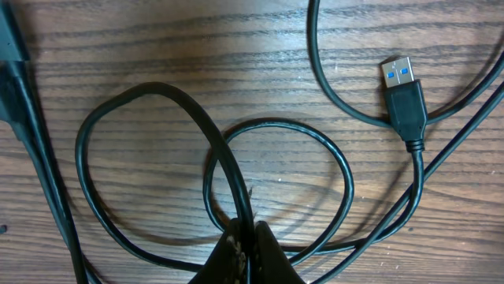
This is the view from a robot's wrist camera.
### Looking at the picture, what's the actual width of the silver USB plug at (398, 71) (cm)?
roughly 1.3 centimetres

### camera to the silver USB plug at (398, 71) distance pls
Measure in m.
roughly 0.130 metres

